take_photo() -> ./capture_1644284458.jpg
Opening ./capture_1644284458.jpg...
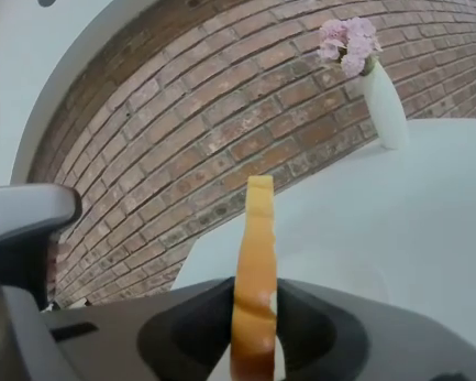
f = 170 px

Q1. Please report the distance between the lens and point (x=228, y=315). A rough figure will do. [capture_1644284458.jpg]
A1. Point (x=228, y=315) has a depth from the camera of 9 centimetres.

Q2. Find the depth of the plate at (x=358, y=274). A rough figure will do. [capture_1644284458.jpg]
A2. From where the picture was taken, the plate at (x=358, y=274) is about 13 centimetres away.

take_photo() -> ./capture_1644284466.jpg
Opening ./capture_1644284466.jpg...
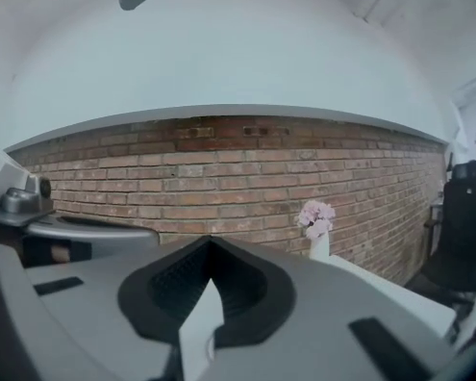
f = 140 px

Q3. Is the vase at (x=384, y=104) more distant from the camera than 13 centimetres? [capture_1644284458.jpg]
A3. yes

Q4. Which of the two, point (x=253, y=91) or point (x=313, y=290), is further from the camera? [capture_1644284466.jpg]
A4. Of the pair point (x=253, y=91) and point (x=313, y=290), the one farther out is point (x=253, y=91).

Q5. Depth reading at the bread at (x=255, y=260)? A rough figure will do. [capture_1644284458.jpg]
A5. The distance from the camera to the bread at (x=255, y=260) comes out to 10 centimetres.

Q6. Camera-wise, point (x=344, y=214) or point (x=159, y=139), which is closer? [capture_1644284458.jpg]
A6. From the camera's viewpoint, the closer of point (x=344, y=214) and point (x=159, y=139) is point (x=344, y=214).

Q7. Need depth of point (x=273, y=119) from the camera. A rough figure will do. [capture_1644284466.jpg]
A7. Point (x=273, y=119) lies at roughly 62 centimetres from the camera.

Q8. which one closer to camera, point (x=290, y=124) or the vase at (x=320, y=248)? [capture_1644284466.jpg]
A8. When point (x=290, y=124) and the vase at (x=320, y=248) are compared by distance to the camera, the closer is the vase at (x=320, y=248).

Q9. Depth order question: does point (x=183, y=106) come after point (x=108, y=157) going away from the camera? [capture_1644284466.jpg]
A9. no

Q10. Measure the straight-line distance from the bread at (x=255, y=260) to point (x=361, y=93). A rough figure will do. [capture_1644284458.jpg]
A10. The distance of the bread at (x=255, y=260) from point (x=361, y=93) is about 53 centimetres.

